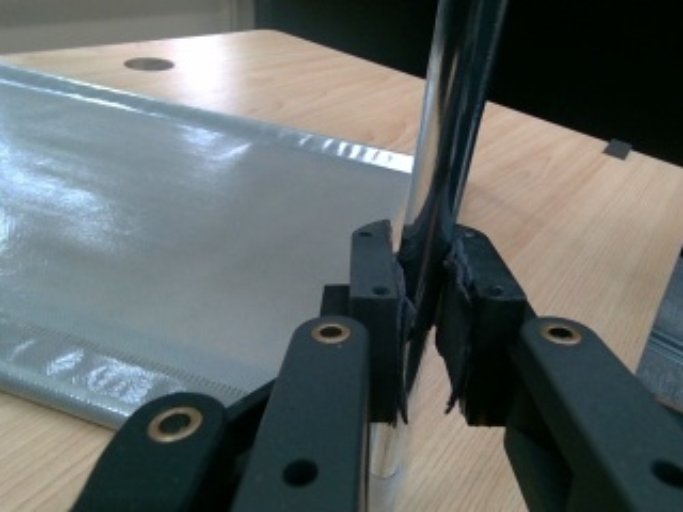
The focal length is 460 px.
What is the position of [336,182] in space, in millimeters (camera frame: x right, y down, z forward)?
(-3, -52, 330)

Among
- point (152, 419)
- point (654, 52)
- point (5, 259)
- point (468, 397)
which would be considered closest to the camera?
point (152, 419)

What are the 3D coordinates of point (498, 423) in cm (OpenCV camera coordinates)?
(2.9, 3.1, 8.4)

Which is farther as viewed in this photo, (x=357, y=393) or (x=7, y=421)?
(x=7, y=421)

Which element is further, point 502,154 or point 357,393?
point 502,154

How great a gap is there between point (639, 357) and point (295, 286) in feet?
0.57

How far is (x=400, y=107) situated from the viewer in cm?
47.4

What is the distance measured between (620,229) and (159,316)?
301mm

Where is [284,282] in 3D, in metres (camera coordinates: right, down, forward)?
(-0.028, 0.014, 0.238)

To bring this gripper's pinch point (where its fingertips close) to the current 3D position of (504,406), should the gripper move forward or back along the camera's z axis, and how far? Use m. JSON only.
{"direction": "back", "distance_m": 0.029}

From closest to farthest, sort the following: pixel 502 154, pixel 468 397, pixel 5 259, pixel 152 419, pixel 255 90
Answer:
pixel 152 419 < pixel 468 397 < pixel 5 259 < pixel 502 154 < pixel 255 90

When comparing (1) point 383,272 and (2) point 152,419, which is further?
(1) point 383,272

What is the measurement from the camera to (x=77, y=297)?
217mm

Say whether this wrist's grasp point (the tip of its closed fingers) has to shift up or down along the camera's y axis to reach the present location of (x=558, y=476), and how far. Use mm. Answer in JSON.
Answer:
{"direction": "down", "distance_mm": 30}

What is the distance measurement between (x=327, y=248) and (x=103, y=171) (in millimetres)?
163

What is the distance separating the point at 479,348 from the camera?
0.08 meters

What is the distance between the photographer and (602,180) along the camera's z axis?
383 mm

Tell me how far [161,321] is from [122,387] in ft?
0.12

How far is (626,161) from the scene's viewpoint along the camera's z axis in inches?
16.83

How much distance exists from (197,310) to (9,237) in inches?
4.49

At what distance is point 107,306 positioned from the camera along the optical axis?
0.21m

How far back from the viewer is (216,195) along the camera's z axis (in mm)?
300

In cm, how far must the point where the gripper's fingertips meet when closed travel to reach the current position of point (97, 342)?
15.0

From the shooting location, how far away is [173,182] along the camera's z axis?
308mm

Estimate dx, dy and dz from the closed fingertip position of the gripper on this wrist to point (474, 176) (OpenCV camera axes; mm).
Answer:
(89, -65, 251)

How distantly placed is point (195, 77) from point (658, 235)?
0.44m

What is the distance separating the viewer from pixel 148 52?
541mm
